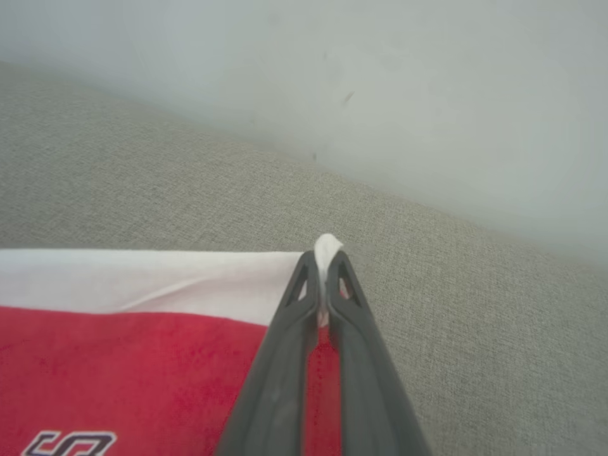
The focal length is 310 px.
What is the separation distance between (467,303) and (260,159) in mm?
194

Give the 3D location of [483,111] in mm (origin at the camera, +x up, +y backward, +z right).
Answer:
(116, -299, 178)

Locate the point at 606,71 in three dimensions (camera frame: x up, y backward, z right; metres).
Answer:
(0.134, -0.238, 0.255)

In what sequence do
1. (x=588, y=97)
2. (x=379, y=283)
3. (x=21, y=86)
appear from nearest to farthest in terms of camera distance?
(x=379, y=283) < (x=588, y=97) < (x=21, y=86)

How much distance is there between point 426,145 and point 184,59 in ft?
0.998

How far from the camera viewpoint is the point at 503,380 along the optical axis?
0.484 feet

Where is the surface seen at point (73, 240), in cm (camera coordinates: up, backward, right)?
(-0.7, -19.0, -13.3)

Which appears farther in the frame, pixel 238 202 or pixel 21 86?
pixel 21 86

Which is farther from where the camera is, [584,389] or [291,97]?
[291,97]

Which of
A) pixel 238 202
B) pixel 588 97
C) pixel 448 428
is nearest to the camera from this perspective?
pixel 448 428

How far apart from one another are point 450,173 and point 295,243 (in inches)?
9.69

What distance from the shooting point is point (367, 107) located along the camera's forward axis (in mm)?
346

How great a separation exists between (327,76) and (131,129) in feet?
0.647

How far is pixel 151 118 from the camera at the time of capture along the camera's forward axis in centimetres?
29.5

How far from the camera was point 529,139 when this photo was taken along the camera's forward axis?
297 mm

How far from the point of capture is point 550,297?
19.0 cm

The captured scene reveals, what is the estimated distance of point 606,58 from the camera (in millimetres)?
232

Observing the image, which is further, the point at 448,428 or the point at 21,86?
the point at 21,86

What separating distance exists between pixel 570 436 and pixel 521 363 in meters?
0.039

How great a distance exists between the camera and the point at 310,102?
1.210 feet

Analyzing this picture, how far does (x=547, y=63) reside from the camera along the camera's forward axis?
0.253 metres

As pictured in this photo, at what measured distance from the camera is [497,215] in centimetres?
36.4

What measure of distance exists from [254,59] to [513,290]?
1.127 ft
